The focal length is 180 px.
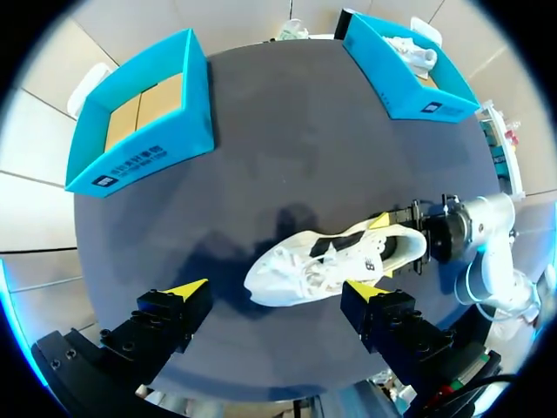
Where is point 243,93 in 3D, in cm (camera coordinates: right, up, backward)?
(-7.5, 26.6, -34.2)

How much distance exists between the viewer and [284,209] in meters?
0.327

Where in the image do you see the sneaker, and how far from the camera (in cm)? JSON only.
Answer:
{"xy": [335, 262], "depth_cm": 22.7}

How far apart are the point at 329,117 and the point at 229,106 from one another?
0.215 meters

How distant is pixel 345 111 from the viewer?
13.35 inches

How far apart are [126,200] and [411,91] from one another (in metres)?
0.669

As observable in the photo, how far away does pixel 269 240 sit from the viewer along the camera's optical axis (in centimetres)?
32.3

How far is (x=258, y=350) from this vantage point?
0.308 metres

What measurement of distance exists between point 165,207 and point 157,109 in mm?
264

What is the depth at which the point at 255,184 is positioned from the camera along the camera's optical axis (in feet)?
1.082

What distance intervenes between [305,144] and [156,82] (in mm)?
465

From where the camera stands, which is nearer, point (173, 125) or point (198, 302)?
point (198, 302)

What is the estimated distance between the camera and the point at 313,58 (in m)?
0.350

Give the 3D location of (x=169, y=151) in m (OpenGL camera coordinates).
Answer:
(-0.195, 0.111, -0.279)

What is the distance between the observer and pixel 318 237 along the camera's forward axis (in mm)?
295

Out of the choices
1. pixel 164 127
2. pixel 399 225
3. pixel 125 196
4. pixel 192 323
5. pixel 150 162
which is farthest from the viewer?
pixel 125 196

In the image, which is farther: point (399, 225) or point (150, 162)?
point (150, 162)

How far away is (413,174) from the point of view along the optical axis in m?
0.330
